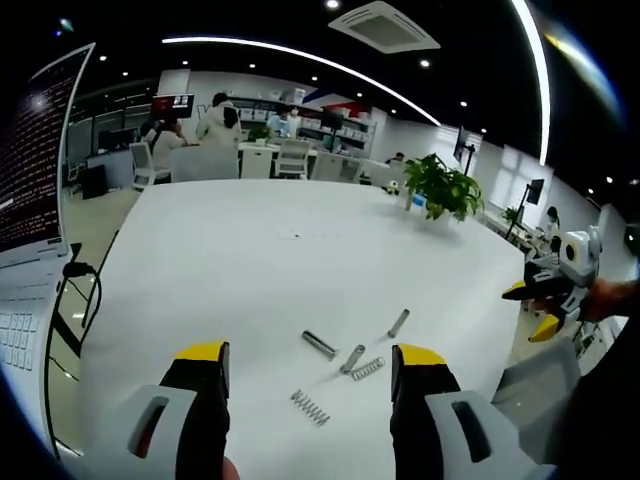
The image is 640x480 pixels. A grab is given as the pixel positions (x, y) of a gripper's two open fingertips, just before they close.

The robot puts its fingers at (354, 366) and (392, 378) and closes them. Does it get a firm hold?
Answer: No

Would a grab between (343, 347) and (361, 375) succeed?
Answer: Yes

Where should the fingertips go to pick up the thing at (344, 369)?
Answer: [[336, 356], [367, 363]]

